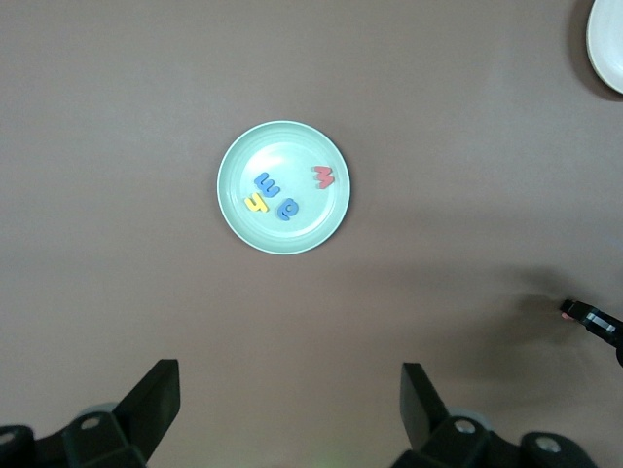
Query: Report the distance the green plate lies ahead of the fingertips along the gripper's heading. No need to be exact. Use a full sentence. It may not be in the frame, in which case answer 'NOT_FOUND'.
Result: Counting only the direction the gripper points, the green plate is ahead of the jaw tips by 426 millimetres.
